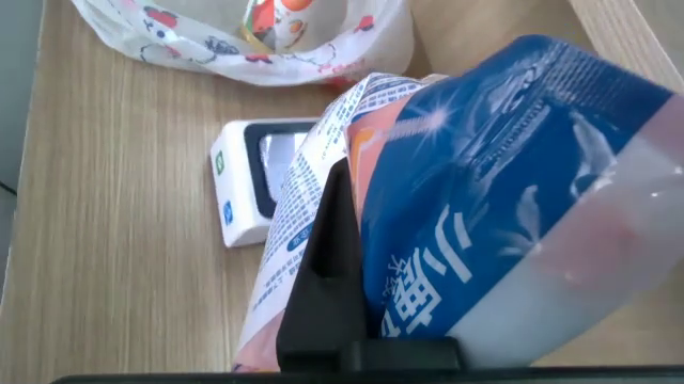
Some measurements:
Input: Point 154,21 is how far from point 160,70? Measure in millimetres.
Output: 59 millimetres.
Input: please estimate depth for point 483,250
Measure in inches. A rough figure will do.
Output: 2 inches.
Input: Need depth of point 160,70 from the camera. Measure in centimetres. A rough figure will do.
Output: 33 centimetres.
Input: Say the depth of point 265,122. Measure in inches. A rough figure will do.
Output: 12 inches.
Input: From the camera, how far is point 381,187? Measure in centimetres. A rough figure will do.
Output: 7 centimetres.
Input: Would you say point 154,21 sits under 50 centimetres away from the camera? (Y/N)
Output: Y.
